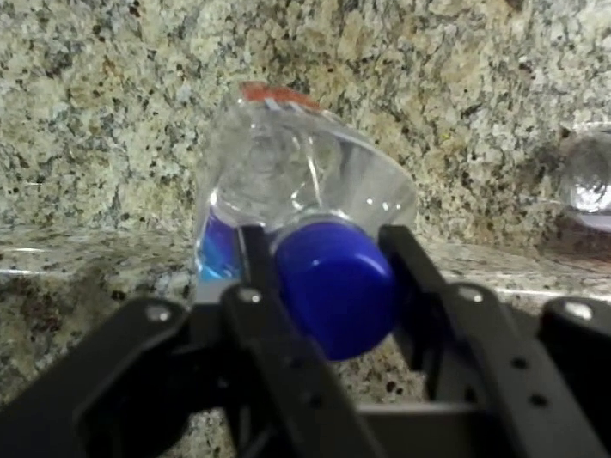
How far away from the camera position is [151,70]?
398mm

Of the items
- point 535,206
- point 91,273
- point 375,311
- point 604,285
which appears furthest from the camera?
point 535,206

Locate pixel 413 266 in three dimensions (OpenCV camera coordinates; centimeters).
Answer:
(2.5, 0.9, 15.3)

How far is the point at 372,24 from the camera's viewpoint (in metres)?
0.414

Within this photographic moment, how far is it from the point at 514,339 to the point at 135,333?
66 mm

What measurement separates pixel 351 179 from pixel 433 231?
0.275 metres

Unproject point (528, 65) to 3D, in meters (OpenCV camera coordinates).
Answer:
(0.144, -0.107, 0.436)

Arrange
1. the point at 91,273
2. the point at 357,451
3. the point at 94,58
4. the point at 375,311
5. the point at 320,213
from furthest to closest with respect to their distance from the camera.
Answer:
the point at 94,58 > the point at 91,273 > the point at 320,213 > the point at 375,311 > the point at 357,451

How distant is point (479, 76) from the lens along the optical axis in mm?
433

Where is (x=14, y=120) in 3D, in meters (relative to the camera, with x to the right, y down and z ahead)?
(-0.191, -0.071, 0.391)

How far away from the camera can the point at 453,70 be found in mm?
430

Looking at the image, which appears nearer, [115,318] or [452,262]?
[115,318]

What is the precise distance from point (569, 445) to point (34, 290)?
278 millimetres

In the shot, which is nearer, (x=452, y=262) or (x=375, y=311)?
(x=375, y=311)

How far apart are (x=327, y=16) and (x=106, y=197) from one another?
0.187m

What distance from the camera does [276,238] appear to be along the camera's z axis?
169mm

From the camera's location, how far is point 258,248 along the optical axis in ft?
0.508

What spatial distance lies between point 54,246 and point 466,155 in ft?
0.904

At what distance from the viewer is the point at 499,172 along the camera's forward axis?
451 mm

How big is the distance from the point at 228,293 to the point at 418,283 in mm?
45

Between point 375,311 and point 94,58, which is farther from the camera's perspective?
point 94,58

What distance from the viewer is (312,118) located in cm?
20.0

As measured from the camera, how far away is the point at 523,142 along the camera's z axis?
1.472ft
